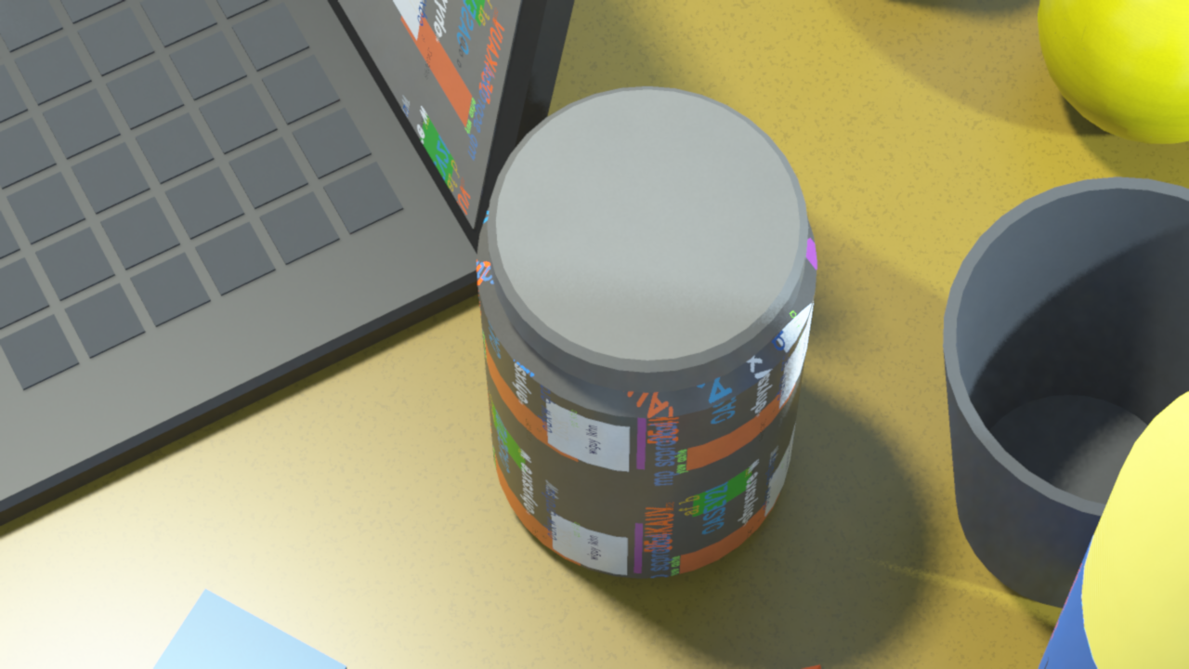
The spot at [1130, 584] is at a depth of 55.3 cm.
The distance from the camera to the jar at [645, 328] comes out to 64.3 cm.
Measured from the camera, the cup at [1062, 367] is 76.0 cm away.
